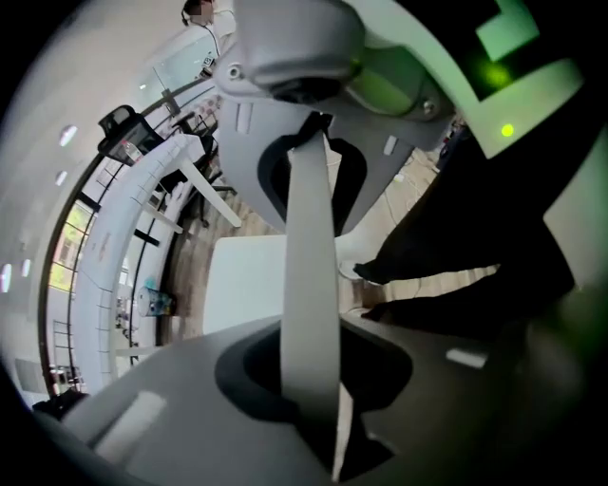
1. Find the distance between the surface at (373, 255) and the camera. Measure in millimeters. Format: JSON
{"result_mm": 872}
2. Estimate how far the surface at (368, 148) lies from the surface at (373, 255) in the physical scene. Measure in millimeters. Format: JSON
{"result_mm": 902}
3. In terms of distance from the camera, does the surface at (208, 145) exceed the surface at (368, 148)? Format: JSON
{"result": true}
